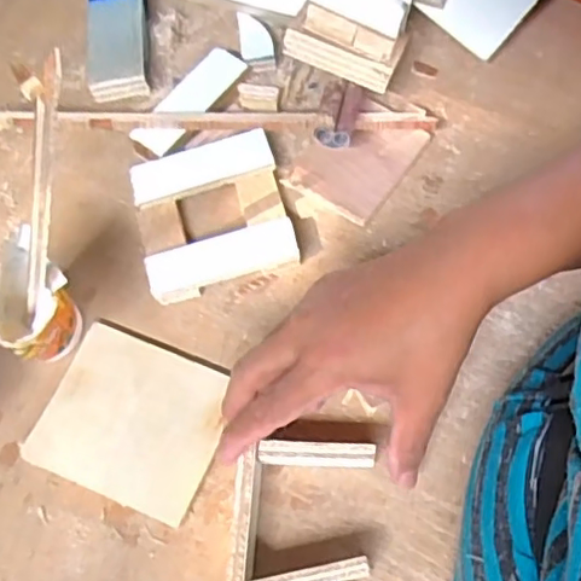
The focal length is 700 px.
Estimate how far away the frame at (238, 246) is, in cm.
43.7
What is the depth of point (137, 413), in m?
0.41
